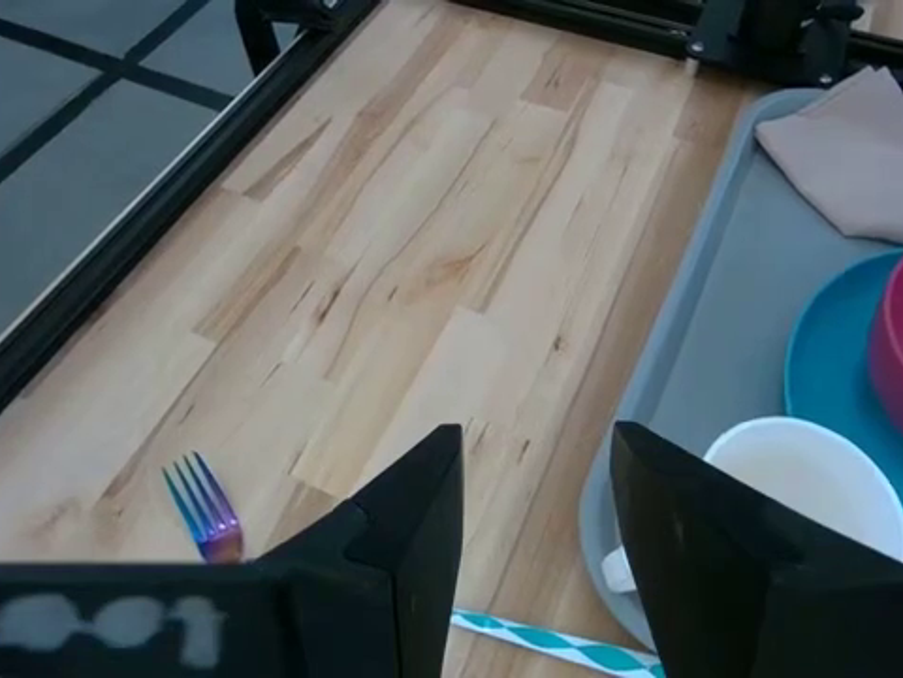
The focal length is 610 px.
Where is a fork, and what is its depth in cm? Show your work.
Position in the image: (205, 509)
Opposite edges: (185, 521), (228, 499)
Span in pixels = sqrt((228 - 185)^2 + (521 - 499)^2) = 48 px
Actual span: about 2.6 cm
Distance from the camera = focal length * actual span / span in pixels = 610 * 2.6 / 48 = 33.0 cm
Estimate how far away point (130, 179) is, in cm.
163.1
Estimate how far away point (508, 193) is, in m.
0.467
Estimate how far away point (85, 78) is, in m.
1.851
